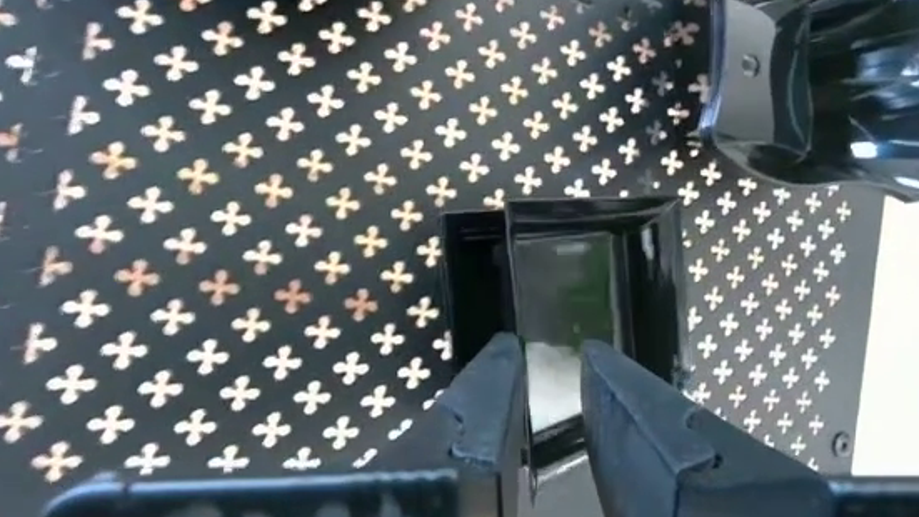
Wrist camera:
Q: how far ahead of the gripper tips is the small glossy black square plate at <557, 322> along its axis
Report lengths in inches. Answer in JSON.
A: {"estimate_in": 1.5}
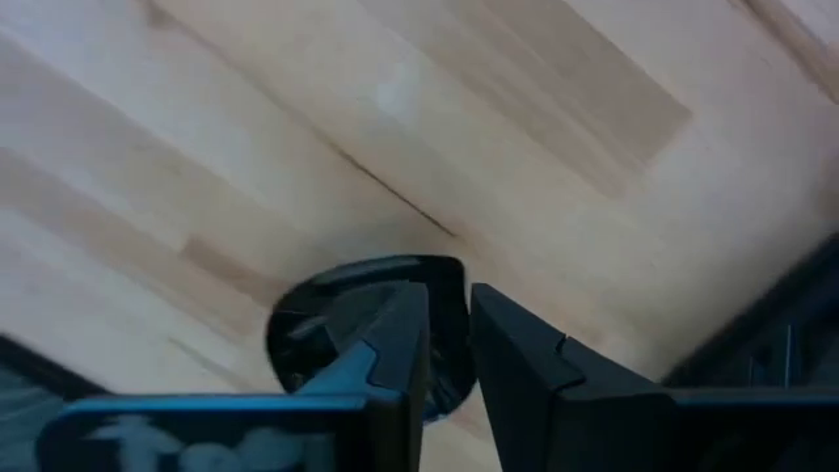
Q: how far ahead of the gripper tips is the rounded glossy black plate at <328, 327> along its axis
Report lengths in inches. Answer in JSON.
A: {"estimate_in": 2.2}
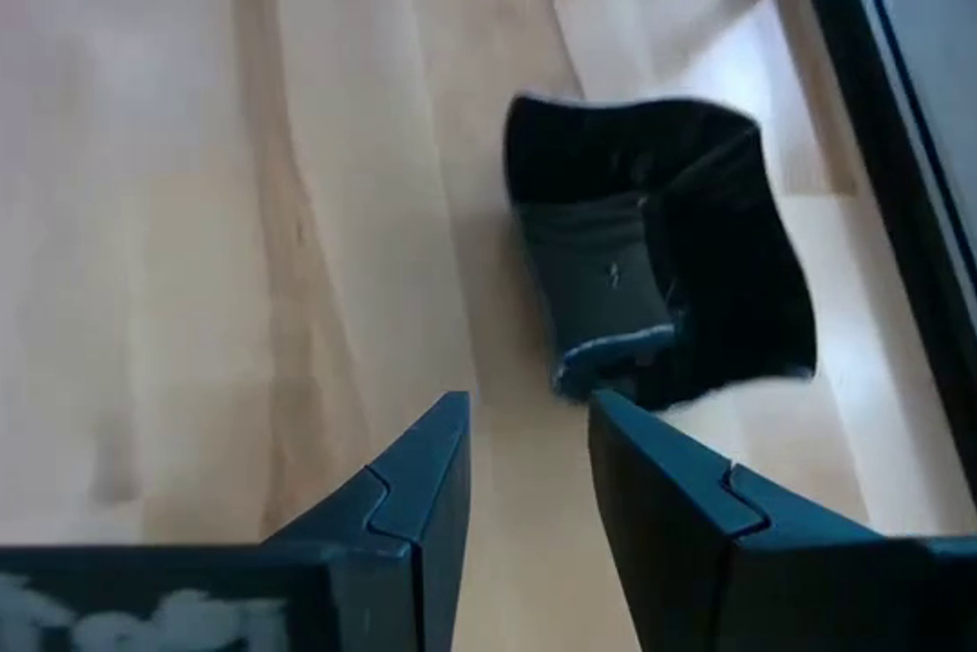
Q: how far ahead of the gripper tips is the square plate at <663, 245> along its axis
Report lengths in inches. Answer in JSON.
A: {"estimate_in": 3.8}
